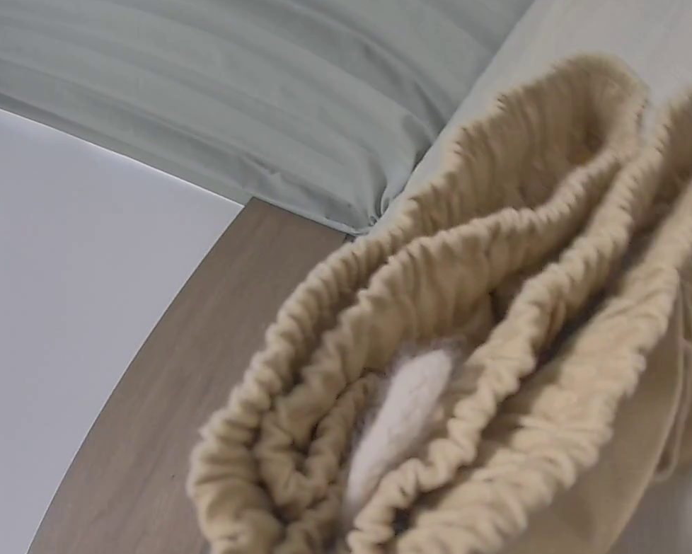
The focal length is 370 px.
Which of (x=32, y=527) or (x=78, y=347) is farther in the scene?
(x=78, y=347)

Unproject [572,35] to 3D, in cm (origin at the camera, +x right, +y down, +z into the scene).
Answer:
(26.2, -29.2, 35.3)

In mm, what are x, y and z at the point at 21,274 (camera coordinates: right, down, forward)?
(-1069, -41, 971)

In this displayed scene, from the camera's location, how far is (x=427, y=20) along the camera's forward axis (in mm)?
828

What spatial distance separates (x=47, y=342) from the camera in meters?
0.885

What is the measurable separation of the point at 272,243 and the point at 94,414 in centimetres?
77.9

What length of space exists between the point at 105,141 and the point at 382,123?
112.6 centimetres

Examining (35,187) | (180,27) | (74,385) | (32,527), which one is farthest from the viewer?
(35,187)

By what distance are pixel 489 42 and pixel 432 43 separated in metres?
0.144

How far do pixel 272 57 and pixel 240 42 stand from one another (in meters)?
0.110

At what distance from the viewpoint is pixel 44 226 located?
1101mm

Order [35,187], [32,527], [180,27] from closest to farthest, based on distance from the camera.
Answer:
[32,527] → [180,27] → [35,187]

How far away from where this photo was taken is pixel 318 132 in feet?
3.762

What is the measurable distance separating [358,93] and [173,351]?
893 millimetres

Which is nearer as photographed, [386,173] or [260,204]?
[386,173]

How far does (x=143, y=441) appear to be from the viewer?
79.6 cm

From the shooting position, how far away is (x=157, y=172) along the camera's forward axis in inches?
54.86

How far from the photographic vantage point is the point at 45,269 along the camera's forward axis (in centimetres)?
101.1

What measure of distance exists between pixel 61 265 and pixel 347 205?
1.008 meters

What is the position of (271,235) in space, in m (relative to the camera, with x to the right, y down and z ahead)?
(-0.265, -0.151, 1.298)

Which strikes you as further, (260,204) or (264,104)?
(260,204)

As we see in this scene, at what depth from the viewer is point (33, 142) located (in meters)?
1.305

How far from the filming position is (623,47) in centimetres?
23.0
